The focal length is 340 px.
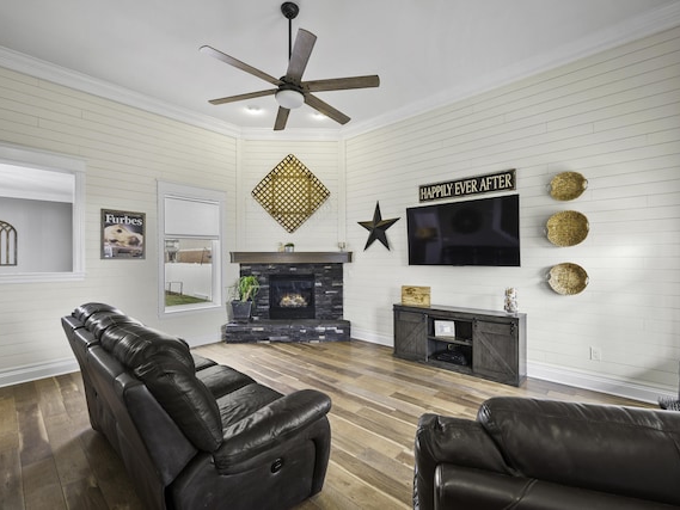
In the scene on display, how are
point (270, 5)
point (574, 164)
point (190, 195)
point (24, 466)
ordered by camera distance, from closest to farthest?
1. point (24, 466)
2. point (270, 5)
3. point (574, 164)
4. point (190, 195)

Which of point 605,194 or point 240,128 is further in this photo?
point 240,128

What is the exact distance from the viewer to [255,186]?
548cm

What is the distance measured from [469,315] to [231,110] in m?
4.17

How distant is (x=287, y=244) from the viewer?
17.7 ft

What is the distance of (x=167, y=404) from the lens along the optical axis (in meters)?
1.30

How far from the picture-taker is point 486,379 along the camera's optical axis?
355 cm

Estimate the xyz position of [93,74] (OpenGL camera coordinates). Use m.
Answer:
(-2.83, 2.07, -3.86)

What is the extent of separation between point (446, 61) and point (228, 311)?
14.7 feet

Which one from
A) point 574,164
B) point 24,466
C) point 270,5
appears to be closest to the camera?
point 24,466

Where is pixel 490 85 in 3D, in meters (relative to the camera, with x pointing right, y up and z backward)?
(1.75, 1.98, -3.94)

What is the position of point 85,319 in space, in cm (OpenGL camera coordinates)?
(-163, -41, -214)

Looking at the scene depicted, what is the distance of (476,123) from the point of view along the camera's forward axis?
13.4 ft

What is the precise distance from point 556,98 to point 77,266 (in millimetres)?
5594

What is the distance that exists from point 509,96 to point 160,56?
3.83 m

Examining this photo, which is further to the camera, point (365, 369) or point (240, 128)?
point (240, 128)

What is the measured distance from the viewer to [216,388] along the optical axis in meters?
2.29

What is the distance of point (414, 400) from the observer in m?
3.04

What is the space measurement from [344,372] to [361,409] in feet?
3.00

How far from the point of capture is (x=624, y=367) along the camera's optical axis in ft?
10.2

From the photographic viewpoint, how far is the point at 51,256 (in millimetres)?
7588

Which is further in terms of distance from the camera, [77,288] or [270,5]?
[77,288]

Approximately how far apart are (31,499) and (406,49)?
14.7ft
